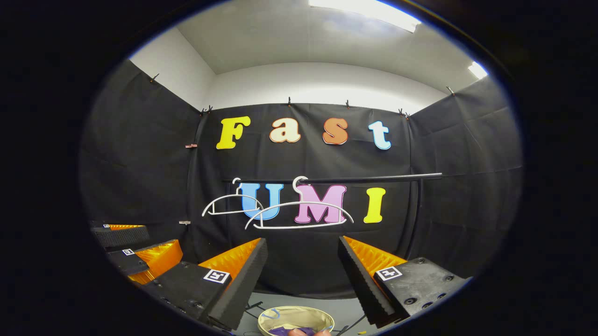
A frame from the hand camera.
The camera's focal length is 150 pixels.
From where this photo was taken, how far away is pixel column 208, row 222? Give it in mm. approximately 961 millimeters
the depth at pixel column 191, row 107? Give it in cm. approximately 96.3 centimeters
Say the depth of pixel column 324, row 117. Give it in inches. approximately 44.4 inches
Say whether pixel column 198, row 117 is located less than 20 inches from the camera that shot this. no
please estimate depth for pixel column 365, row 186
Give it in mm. approximately 986 millimeters
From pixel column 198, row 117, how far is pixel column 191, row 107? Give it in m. approximately 0.157 meters
